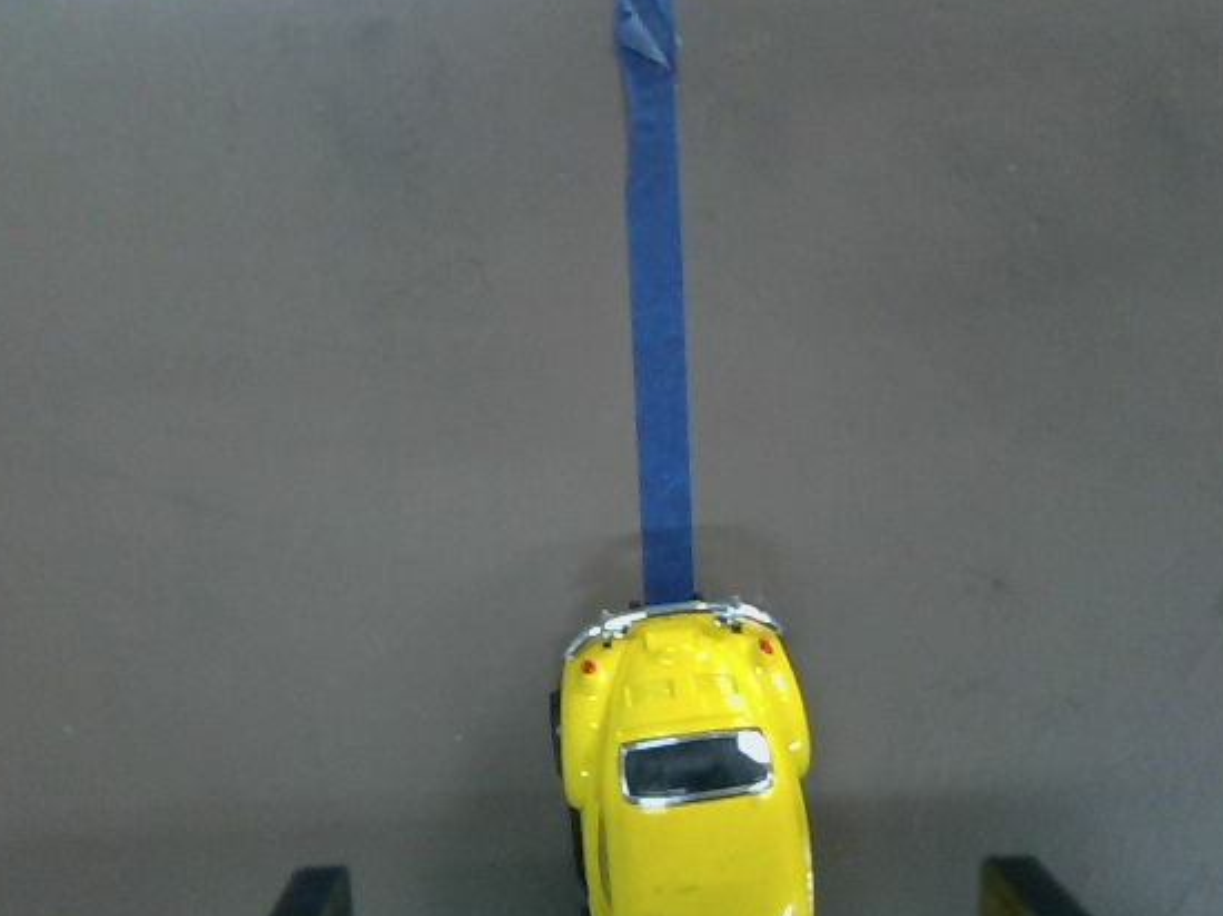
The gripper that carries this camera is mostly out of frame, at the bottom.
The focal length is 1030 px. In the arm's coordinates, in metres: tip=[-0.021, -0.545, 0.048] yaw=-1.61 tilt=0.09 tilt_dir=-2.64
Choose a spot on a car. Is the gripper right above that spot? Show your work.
Car: pixel (679, 710)
Spot straight below the gripper: (649, 836)
Error right in the image ≈ 0.006 m
Error up in the image ≈ 0.019 m
Image right, in the arm's axes = (cos(yaw), sin(yaw)) = (cos(-1.61), sin(-1.61)) = (-0.039, -0.999)
Image up, in the arm's axes = (-sin(yaw), cos(yaw)) = (0.999, -0.039)
Move = error right * image right + error up * image up = 0.006 * (-0.039, -0.999) + 0.019 * (0.999, -0.039) = (0.019, -0.007) m
New position = tip + move = (-0.021, -0.545) + (0.019, -0.007) = (-0.002, -0.552) m
Distance to move = sqrt(0.019^2 + (-0.007)^2) = 0.02025 m
Lined up (within 0.02 m)? 0.02025 >= 0.02, so no
